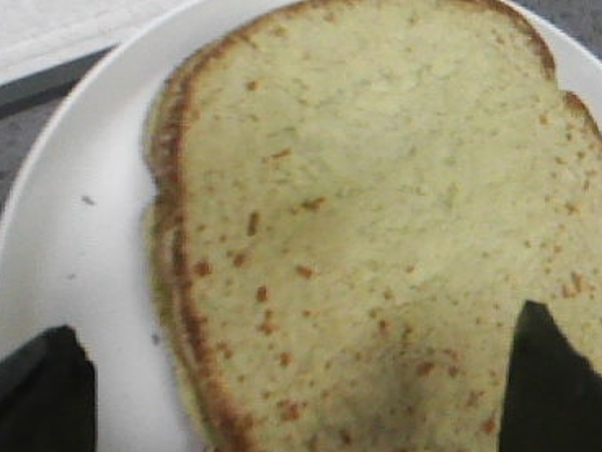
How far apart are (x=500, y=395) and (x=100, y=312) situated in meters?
0.093

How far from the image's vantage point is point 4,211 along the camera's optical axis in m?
0.177

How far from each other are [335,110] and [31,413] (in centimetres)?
9.7

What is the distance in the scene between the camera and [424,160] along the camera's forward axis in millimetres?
172

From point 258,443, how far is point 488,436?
0.046 meters

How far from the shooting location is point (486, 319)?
0.167 meters

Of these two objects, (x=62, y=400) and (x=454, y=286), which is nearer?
(x=62, y=400)

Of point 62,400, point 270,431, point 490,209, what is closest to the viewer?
point 62,400

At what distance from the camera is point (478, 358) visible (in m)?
0.164

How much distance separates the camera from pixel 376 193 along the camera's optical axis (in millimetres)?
168

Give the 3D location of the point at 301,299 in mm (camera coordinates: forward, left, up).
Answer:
(160, 0, -15)

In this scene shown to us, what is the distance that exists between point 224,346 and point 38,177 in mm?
62

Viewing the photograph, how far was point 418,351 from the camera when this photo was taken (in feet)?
0.532

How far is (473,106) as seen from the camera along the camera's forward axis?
17.8 centimetres

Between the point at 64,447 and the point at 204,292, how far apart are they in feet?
0.181

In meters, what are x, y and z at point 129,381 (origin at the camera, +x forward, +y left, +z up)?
(0.187, 0.039, -0.036)

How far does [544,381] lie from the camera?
0.353ft

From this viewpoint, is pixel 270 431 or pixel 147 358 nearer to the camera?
pixel 270 431

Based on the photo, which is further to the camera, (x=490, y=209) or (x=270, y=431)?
(x=490, y=209)

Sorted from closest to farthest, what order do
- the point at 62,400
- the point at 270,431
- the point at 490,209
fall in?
the point at 62,400
the point at 270,431
the point at 490,209

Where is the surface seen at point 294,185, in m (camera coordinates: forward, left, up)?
(0.166, 0.001, 0.008)

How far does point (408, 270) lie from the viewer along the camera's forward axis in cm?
16.6

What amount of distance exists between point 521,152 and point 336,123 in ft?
0.141
